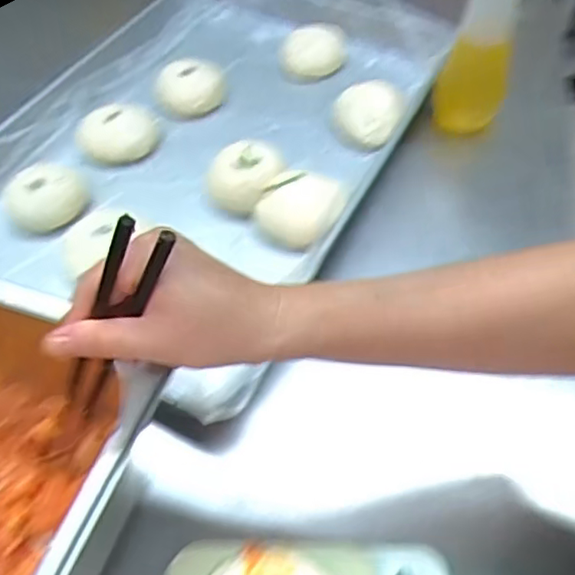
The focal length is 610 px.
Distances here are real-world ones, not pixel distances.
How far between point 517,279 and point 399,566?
0.728 feet

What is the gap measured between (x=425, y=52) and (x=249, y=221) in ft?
1.370

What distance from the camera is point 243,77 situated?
83.4 cm

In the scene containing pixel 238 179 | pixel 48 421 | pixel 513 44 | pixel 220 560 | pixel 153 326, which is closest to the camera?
pixel 153 326

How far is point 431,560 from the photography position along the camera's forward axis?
423mm

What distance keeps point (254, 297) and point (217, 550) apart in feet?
0.645

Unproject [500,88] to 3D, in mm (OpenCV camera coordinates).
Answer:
(301, -282, 865)

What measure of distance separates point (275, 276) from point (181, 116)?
0.313 m

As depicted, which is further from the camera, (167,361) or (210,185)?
(210,185)

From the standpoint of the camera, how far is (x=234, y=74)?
0.833m

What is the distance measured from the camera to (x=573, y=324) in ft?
1.106

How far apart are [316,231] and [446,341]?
284mm

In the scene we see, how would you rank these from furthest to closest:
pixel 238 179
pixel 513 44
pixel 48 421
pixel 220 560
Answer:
pixel 513 44, pixel 238 179, pixel 48 421, pixel 220 560

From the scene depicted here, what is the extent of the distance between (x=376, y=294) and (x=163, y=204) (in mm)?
423

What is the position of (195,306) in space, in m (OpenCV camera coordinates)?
(-0.047, 0.010, 0.312)

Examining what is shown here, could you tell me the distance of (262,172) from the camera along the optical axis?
0.637m

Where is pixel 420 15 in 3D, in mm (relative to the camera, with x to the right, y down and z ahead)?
(179, -366, 822)

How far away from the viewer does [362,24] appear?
0.894 m

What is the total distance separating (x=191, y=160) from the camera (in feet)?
2.356

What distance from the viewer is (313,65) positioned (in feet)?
2.909

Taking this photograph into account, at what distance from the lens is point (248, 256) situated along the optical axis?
659 mm

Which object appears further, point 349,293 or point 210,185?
point 210,185

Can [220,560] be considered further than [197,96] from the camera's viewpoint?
No
